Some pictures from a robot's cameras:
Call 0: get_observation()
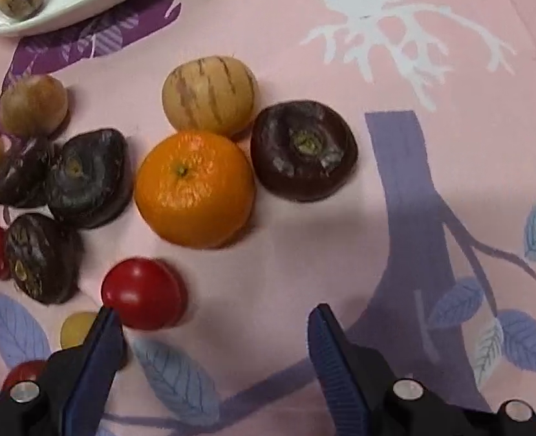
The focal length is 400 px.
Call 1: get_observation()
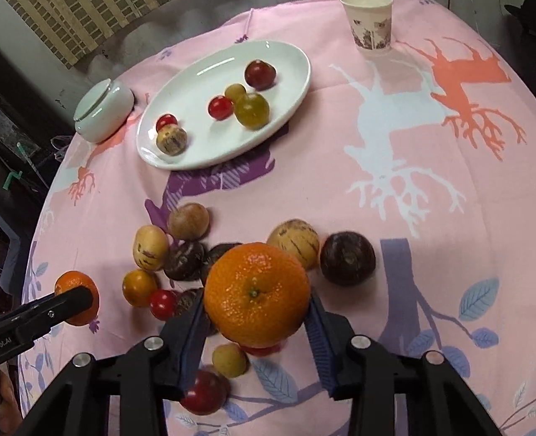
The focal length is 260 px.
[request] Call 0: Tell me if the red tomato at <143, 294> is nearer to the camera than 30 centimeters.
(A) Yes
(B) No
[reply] (A)
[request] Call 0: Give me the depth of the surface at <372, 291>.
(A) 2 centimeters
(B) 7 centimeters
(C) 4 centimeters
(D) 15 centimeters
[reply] (D)
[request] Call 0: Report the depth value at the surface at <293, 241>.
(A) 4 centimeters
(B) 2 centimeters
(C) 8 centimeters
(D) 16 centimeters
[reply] (D)
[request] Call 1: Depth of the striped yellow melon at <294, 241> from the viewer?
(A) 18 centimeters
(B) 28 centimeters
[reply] (A)
